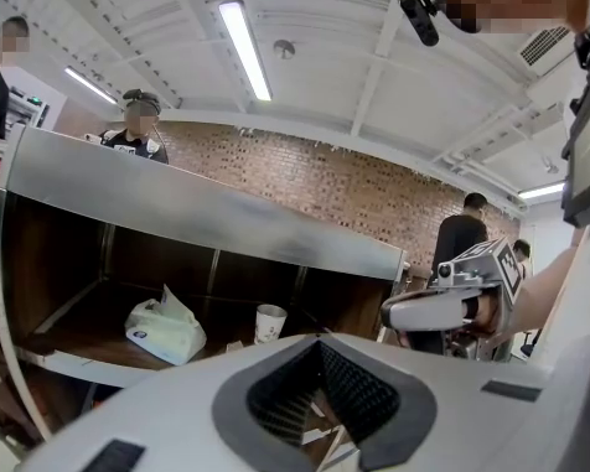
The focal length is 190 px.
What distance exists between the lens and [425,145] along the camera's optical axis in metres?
2.142

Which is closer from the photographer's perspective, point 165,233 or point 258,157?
point 165,233

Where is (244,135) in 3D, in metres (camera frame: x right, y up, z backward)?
(-0.716, 1.420, -2.453)

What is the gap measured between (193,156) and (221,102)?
98.5 centimetres

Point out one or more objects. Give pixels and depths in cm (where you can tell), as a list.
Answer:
- shelf [162,197]: 17.9 cm
- paper cup [270,322]: 38.4 cm
- white bag [165,330]

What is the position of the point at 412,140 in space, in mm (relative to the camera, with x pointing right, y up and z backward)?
(1601, 1345, -2176)

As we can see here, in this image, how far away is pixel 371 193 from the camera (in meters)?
2.337

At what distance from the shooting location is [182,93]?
2.397 m

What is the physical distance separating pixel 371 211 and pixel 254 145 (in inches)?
71.29

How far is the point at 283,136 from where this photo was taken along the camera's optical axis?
2.433 m

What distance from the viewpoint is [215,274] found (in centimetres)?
59.1

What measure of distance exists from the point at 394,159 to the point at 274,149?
165.9 centimetres

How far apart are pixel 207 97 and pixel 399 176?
3.117 meters

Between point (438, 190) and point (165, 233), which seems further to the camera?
point (438, 190)

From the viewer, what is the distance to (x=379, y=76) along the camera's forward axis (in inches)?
56.53

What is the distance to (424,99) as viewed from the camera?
147.1 centimetres

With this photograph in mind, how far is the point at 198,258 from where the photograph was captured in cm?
56.5

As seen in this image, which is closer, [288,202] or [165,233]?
[165,233]
